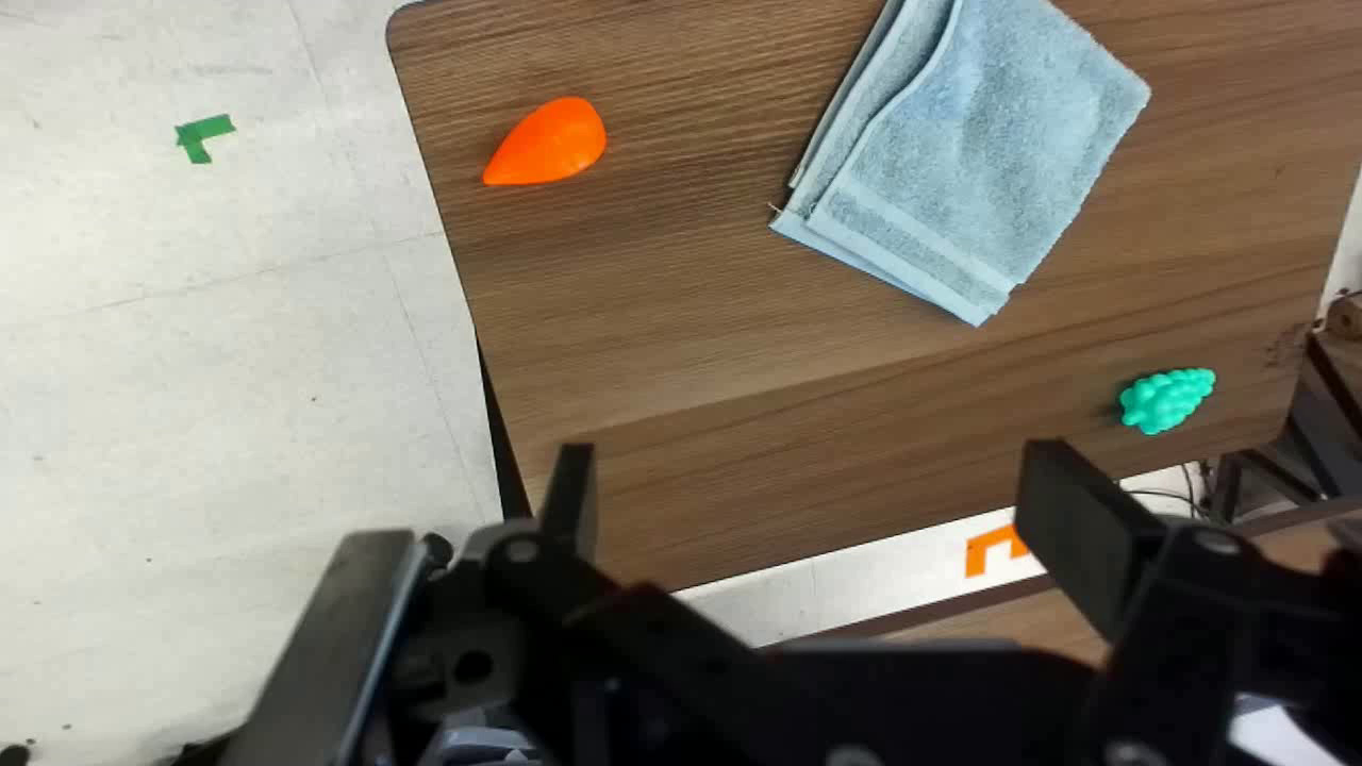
Seen in the photo, is the orange carrot-like toy positioned left or right of the towel at (991, 104)? Left
Quick check: is the orange carrot-like toy narrow enough for fingers that open to 2 inches? (Y/N) Y
